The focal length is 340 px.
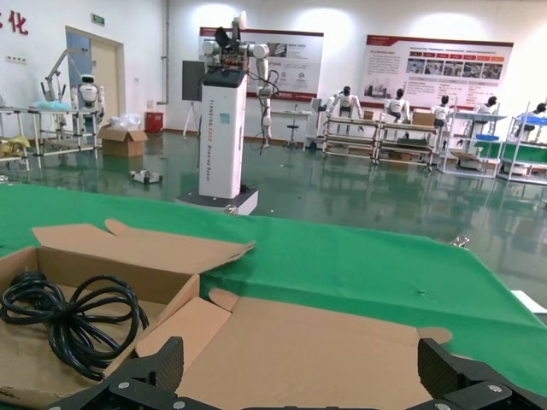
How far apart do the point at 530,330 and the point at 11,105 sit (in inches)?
230.15

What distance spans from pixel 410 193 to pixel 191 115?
4532 mm

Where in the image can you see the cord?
(68, 323)

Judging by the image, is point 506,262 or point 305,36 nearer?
point 506,262

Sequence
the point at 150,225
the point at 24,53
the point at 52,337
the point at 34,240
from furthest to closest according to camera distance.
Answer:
1. the point at 24,53
2. the point at 150,225
3. the point at 34,240
4. the point at 52,337

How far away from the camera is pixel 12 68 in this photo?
4457 mm

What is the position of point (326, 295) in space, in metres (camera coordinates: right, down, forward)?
(0.077, 0.134, 0.502)

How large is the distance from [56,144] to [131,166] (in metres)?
1.265

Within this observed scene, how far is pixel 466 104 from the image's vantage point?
19.704 ft

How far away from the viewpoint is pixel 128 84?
6.176 meters

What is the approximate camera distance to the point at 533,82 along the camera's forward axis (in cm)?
566.0

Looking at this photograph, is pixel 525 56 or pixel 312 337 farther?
pixel 525 56

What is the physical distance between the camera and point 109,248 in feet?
1.726

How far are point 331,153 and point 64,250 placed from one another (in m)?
6.101

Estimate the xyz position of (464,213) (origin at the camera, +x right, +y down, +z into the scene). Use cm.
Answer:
(209.6, 7.8, 368.6)

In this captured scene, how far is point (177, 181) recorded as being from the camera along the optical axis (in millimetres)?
4049

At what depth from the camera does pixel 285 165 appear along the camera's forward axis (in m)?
5.312

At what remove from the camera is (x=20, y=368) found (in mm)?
327
